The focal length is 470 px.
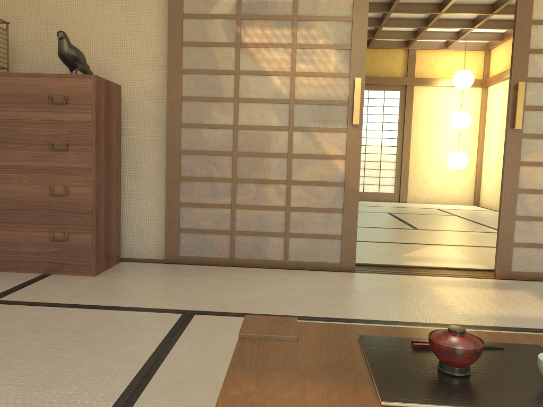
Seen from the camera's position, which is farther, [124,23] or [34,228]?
[124,23]

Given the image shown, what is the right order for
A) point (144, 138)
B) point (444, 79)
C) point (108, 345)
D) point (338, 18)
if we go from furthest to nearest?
1. point (444, 79)
2. point (144, 138)
3. point (338, 18)
4. point (108, 345)

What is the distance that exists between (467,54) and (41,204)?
8317 mm

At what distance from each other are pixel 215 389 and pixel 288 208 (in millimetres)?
1813

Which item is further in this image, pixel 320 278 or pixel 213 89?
pixel 213 89

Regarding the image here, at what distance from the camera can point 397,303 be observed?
8.15ft

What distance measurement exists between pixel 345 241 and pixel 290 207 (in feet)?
1.43

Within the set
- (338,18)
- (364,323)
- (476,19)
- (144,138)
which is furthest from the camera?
(476,19)

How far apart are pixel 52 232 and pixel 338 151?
1.86 metres

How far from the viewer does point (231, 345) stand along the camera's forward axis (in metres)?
1.86

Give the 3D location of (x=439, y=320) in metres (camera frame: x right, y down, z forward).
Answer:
(0.80, 0.56, 2.24)

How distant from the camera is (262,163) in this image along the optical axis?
10.5 feet

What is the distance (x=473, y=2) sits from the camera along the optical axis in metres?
6.59

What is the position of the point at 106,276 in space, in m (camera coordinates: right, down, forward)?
(-1.00, 0.44, 2.84)

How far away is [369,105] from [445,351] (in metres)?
8.56

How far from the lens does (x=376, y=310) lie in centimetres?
236

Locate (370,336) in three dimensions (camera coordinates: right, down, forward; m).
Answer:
(0.22, 0.30, 1.06)

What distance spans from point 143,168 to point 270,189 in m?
0.93

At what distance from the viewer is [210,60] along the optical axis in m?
3.15

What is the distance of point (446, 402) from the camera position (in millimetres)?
775

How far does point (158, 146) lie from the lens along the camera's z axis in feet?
10.9

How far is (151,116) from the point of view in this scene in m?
3.31
